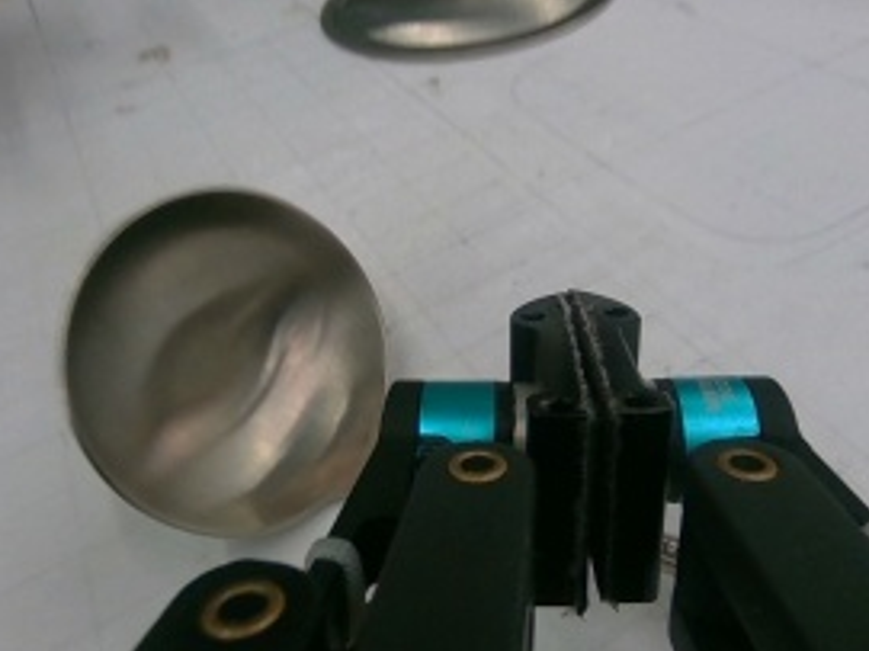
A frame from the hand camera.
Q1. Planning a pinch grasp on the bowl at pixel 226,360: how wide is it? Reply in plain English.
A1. Approximately 6.1 centimeters.

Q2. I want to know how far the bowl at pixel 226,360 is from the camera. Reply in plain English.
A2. Roughly 14.4 centimeters.

